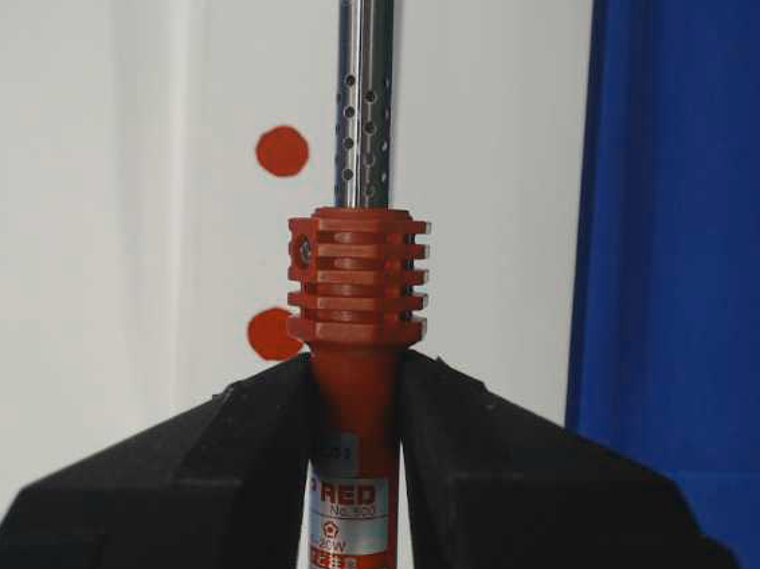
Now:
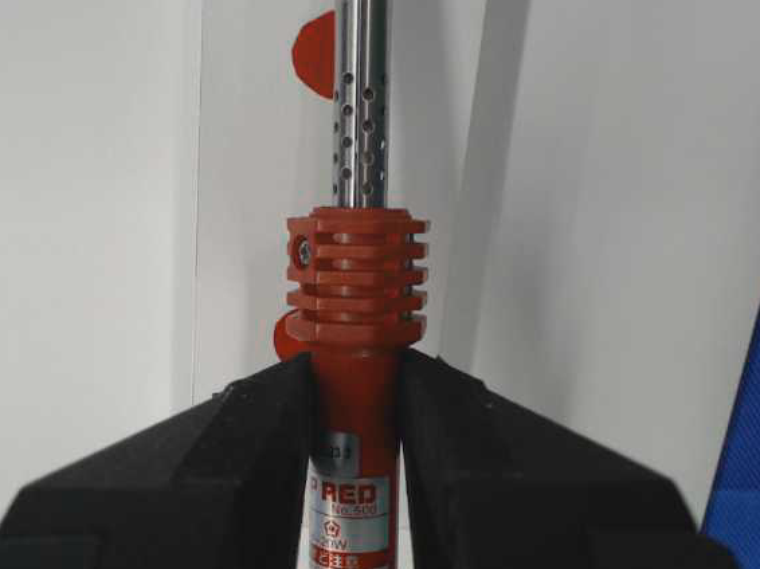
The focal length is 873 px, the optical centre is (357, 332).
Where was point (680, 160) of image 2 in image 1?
[517, 214]
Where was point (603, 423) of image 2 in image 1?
hidden
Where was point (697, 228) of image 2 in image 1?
[535, 260]
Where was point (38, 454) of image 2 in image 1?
[81, 441]
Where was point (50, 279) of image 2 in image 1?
[99, 305]
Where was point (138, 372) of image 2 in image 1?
[158, 373]
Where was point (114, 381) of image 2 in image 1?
[140, 381]
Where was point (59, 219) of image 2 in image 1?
[109, 262]
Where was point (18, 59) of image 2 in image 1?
[89, 157]
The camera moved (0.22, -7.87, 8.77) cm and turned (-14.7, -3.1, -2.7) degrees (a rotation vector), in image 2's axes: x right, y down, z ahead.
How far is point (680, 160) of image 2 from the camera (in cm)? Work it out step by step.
Match in image 1: (517, 214)
Lens distortion: small
Without the rotation = (517, 214) rotated by (14.7, 3.1, 2.7) degrees = (591, -21)
Disparity in y = -21 - 160 = -181 px
Pixels from centre = -21 - 332 = -353 px
Depth = (focal length * move down - pixels from centre * move ahead) / disparity = (873 * (-7.87) - (-353) * 8.77) / (-181) = (-6870.51 - (-3095.81)) / (-181) = -3774.7 / (-181) = 20.9 cm
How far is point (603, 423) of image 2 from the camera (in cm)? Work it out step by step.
Match in image 1: hidden, so can't triangulate
Depth by eye ≈ 23.7 cm
